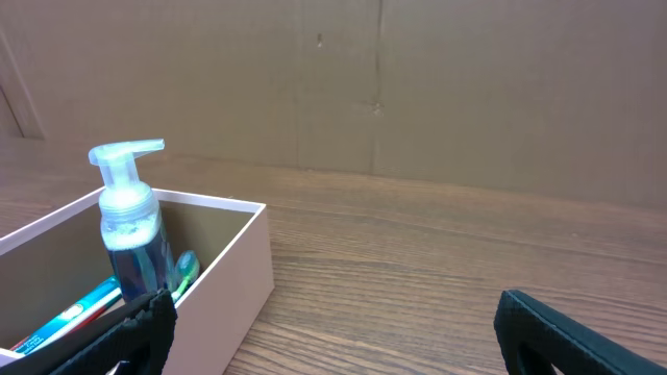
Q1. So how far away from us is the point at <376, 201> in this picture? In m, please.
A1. Around 0.555 m.

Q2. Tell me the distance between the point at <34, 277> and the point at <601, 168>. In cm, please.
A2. Around 74.8 cm.

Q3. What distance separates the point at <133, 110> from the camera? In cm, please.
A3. Around 72.1 cm.

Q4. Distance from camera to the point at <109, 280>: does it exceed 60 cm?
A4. No.

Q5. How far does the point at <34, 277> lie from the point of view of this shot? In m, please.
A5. Around 0.299 m.

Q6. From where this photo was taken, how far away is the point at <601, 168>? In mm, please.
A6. Around 538 mm.

